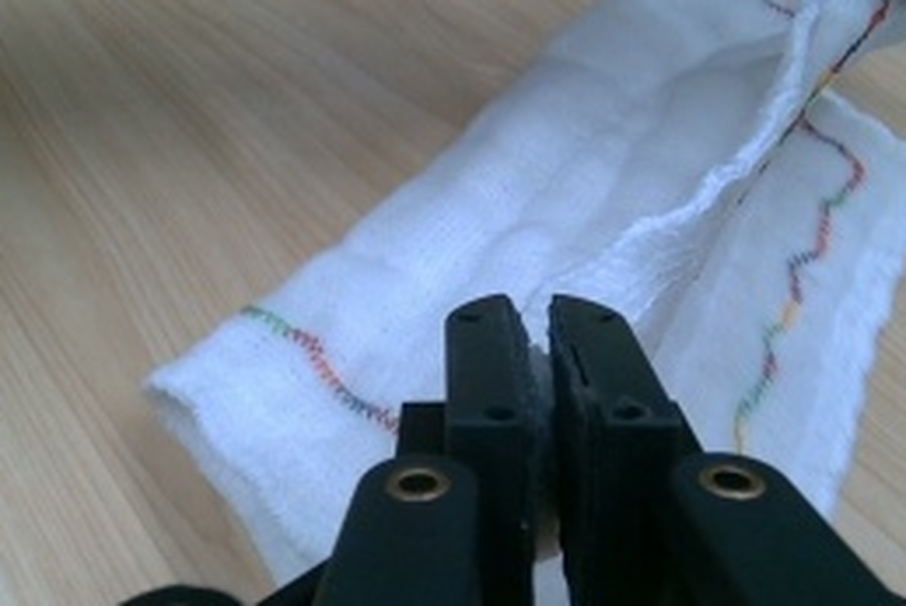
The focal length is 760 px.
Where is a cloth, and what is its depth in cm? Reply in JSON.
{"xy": [655, 120], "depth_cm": 24.9}
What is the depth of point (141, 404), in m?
0.18
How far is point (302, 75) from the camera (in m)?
0.25
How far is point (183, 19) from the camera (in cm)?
25.9
